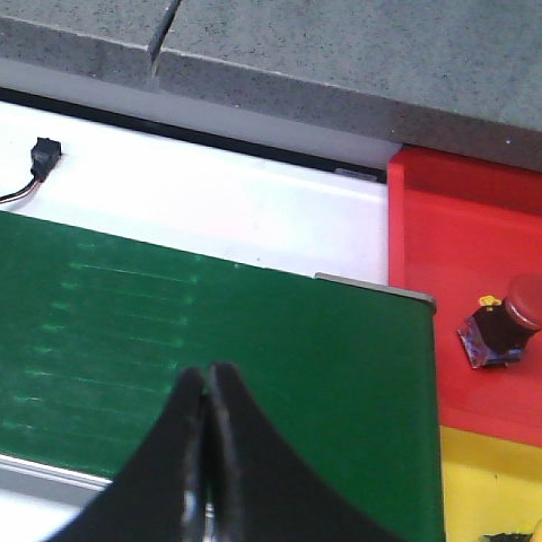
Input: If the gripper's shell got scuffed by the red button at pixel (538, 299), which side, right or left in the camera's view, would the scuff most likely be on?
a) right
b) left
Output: a)
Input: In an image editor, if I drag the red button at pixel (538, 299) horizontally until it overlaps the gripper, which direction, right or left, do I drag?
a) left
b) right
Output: a)
